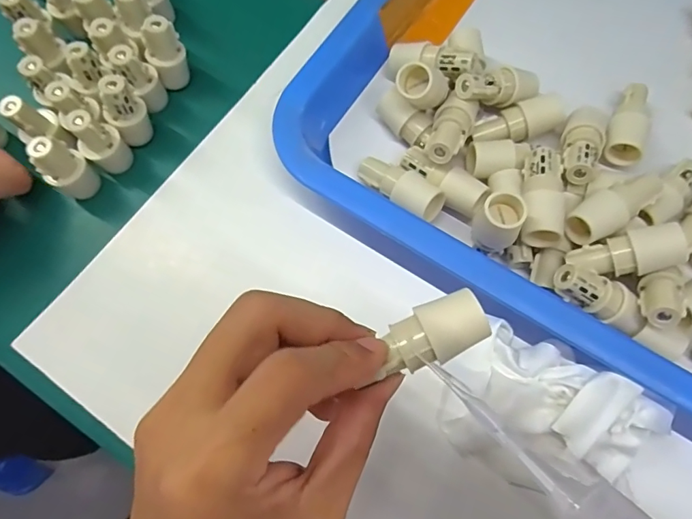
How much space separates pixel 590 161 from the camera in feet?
0.808

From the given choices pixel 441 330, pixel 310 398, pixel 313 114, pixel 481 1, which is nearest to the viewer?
pixel 310 398

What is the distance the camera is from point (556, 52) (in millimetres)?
432

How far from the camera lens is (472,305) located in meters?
0.171

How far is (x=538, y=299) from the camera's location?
0.235 metres

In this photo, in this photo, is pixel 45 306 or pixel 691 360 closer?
pixel 691 360

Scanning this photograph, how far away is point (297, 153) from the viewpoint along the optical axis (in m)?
0.265

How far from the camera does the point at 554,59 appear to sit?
0.434 meters

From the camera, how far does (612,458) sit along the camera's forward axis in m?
0.221

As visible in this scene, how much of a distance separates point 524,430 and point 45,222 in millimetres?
300

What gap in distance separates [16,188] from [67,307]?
0.076 metres

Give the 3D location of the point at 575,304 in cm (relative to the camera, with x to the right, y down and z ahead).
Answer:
(11.7, 2.3, 23.6)

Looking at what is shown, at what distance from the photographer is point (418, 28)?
1.038 feet

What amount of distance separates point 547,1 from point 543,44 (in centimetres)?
3.6

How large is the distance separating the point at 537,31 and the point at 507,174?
0.251 meters

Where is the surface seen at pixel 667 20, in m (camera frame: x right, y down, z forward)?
(0.273, -0.203, 0.387)

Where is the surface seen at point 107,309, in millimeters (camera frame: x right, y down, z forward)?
(-138, 29, 288)

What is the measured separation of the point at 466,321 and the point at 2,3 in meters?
0.332

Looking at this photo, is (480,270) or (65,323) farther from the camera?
(65,323)

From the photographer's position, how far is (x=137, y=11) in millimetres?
306

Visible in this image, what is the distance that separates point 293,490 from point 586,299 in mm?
164

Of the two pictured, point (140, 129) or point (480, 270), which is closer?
point (480, 270)

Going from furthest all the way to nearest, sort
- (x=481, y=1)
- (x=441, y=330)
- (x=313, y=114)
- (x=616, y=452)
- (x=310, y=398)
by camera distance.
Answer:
(x=481, y=1) > (x=313, y=114) > (x=616, y=452) > (x=441, y=330) > (x=310, y=398)
